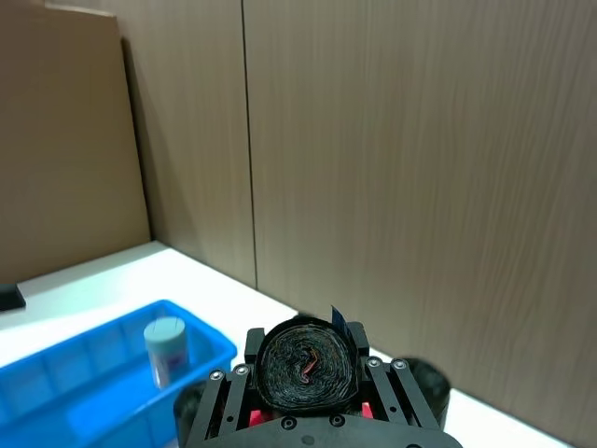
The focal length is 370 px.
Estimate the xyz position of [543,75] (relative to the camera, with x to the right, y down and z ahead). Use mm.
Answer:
(225, -137, 333)

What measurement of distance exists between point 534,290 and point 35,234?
0.873 metres

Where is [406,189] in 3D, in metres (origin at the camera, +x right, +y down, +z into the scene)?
(0.135, -0.043, 0.454)

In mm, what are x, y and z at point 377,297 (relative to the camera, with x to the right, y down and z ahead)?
(116, 105, 528)

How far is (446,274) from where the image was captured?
448mm

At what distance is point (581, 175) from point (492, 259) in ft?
0.390

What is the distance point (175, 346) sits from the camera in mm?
452

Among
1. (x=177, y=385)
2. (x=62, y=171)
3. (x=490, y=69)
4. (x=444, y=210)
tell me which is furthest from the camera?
(x=62, y=171)

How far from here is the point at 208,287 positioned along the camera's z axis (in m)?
0.731

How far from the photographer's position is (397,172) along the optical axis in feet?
1.495

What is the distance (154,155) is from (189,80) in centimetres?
23.2

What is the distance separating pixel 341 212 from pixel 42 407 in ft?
1.488

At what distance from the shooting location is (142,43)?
75.6 cm

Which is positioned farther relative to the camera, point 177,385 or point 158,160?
point 158,160

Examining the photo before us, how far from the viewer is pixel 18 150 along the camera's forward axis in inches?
27.44

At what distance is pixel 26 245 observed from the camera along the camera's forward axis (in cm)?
74.3

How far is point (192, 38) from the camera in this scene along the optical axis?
64.6 cm

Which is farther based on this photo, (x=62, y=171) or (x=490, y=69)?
(x=62, y=171)

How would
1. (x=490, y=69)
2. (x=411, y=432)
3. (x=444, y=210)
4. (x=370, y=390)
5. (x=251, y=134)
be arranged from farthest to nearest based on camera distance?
(x=251, y=134)
(x=444, y=210)
(x=490, y=69)
(x=370, y=390)
(x=411, y=432)

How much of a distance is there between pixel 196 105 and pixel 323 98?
302 mm

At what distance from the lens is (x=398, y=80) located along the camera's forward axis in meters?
0.425

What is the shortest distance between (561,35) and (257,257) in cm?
53.1

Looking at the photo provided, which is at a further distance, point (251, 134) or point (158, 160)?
point (158, 160)
